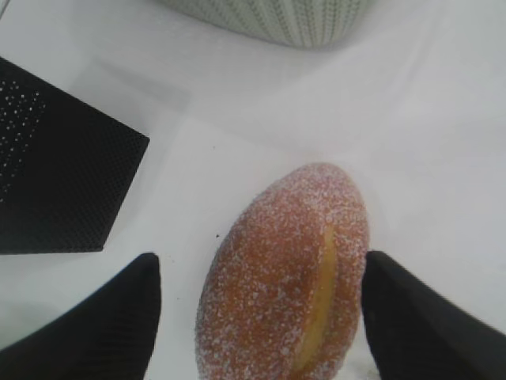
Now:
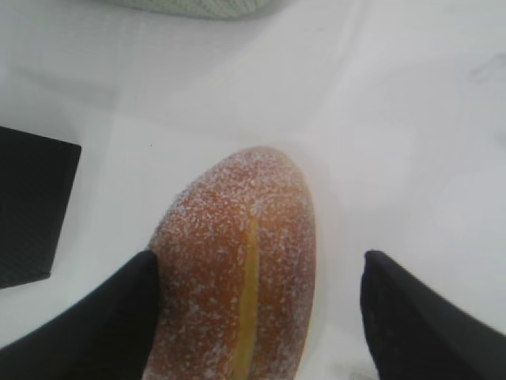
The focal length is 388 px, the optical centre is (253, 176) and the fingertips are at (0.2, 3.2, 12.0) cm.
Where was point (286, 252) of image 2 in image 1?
[359, 258]
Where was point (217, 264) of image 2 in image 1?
[303, 260]
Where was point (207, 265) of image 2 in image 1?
[295, 260]
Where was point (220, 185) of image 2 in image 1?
[301, 193]
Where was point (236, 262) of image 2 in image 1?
[317, 260]
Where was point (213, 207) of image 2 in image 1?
[298, 211]
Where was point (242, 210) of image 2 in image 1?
[320, 217]
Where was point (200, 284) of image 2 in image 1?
[288, 275]
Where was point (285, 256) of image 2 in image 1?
[359, 261]
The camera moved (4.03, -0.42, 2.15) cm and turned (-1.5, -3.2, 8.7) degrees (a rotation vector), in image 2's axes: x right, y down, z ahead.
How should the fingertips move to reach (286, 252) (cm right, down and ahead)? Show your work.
Same point in image 1: (359, 258)
Lens distortion: small
Without the rotation = (359, 258) rotated by (1.5, 3.2, -8.7) degrees = (393, 230)
Shift in x = 393 − 286 = 107 px
Pixels from centre = 393 − 253 = 140 px
Depth = (focal length × move right − pixels from centre × move ahead) ÷ shift = (388 × 4.03 − 140 × 2.15) ÷ 107 = (1563.64 − 301) ÷ 107 = 1262.64 ÷ 107 = 11.8 cm
Right of the camera = (x − centre x) × depth ÷ focal length = (286 − 253) × 11.8 ÷ 388 = 1.0 cm
Down from the camera = (y − centre y) × depth ÷ focal length = (252 − 176) × 11.8 ÷ 388 = 2.3 cm
From the fingertips = (right, down, depth) − fingertips = (1.0, 2.3, 11.8) − (0.2, 3.2, 12.0) = (0.8, -0.9, -0.2) cm
Between the fingers? yes
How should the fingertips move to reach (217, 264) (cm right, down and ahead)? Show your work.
Same point in image 1: (303, 260)
Lens distortion: small
Without the rotation = (303, 260) rotated by (1.5, 3.2, -8.7) degrees = (336, 240)
Shift in x = 336 − 217 = 119 px
Pixels from centre = 336 − 253 = 83 px
Depth = (focal length × move right − pixels from centre × move ahead) ÷ shift = (388 × 4.03 − 83 × 2.15) ÷ 119 = (1563.64 − 178.45) ÷ 119 = 1385.19 ÷ 119 = 11.6 cm
Right of the camera = (x − centre x) × depth ÷ focal length = (217 − 253) × 11.6 ÷ 388 = -1.1 cm
Down from the camera = (y − centre y) × depth ÷ focal length = (264 − 176) × 11.6 ÷ 388 = 2.6 cm
From the fingertips = (right, down, depth) − fingertips = (-1.1, 2.6, 11.6) − (0.2, 3.2, 12.0) = (-1.3, -0.6, -0.4) cm
Between the fingers? yes
